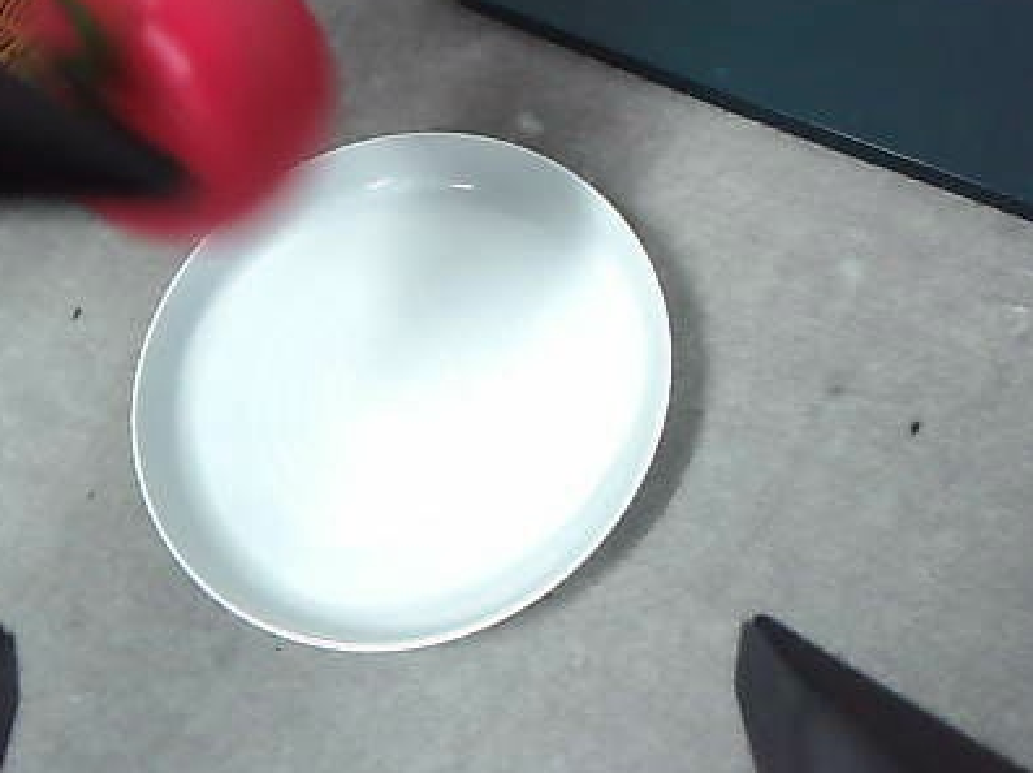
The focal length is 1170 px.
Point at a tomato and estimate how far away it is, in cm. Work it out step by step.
Location: (219, 68)
Edge pixels: (101, 79), (307, 7)
Span in pixels = sqrt((307 - 101)^2 + (79 - 7)^2) = 218 px
Actual span ≈ 4.7 cm
Depth = focal length * actual span / span in pixels = 1170 * 4.7 / 218 = 25.2 cm
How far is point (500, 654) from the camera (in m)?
0.363
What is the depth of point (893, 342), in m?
0.365
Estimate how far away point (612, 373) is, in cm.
38.1
